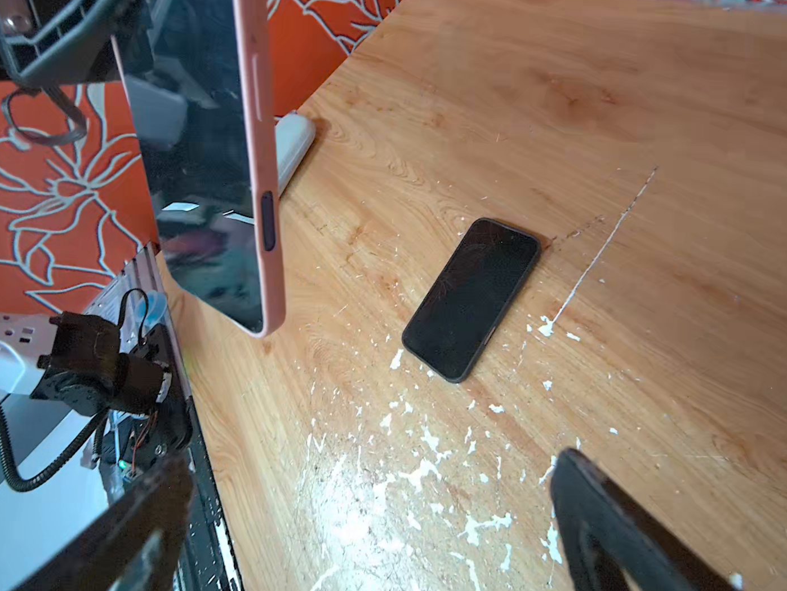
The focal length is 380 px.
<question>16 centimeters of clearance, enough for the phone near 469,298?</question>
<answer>yes</answer>
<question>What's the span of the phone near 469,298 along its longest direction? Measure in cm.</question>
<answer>15.1 centimeters</answer>
